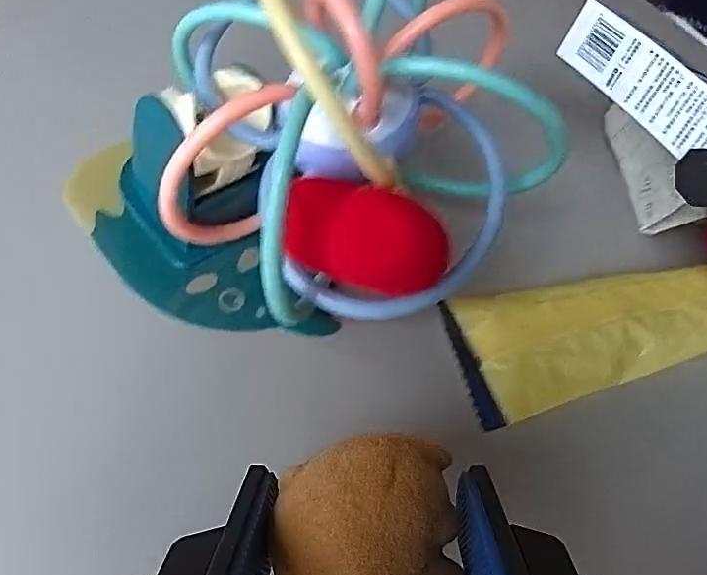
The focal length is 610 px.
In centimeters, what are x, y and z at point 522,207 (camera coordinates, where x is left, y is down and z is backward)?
(-6.9, -3.4, -24.4)

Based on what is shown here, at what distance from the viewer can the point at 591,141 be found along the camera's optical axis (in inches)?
11.38

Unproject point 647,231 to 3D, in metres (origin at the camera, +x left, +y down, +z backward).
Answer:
(-0.132, -0.028, -0.252)

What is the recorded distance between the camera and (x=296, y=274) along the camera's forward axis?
0.541 feet

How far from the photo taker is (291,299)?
170 mm

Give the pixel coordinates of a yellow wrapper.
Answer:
(605, 335)

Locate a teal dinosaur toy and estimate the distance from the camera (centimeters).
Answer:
(181, 256), 19.2 centimeters

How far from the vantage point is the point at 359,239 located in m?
0.153

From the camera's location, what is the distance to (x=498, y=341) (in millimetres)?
187

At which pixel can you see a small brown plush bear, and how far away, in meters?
(373, 561), 0.091 meters

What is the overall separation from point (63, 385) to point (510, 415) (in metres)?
0.136

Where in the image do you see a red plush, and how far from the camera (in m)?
(368, 236), 0.153 m

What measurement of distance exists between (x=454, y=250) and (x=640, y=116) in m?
0.084

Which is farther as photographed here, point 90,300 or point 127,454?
point 90,300

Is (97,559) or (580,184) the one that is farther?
(580,184)

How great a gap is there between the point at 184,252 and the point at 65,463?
0.251 ft

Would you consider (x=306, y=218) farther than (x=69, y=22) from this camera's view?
No

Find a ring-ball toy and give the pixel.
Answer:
(349, 138)

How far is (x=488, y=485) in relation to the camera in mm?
103

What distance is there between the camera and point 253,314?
0.188 m

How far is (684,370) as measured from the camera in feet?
0.688

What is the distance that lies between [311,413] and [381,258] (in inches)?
1.98
